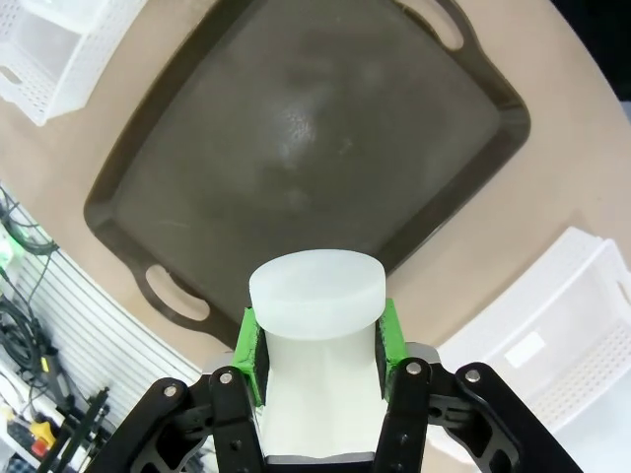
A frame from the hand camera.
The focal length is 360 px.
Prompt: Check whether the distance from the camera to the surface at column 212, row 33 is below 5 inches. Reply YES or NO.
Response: NO

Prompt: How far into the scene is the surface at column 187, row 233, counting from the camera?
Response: Roughly 14 inches.

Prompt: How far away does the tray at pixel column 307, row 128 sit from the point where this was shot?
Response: Somewhere near 12 inches.

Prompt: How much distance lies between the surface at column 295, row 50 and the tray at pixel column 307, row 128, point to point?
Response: It comes to 3 inches.

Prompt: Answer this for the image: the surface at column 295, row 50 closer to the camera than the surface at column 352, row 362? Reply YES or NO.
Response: NO

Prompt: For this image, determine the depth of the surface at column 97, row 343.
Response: 25 inches or so.

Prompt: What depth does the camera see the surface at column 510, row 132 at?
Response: Its depth is about 11 inches.

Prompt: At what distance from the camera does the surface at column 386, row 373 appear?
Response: About 5 inches from the camera.

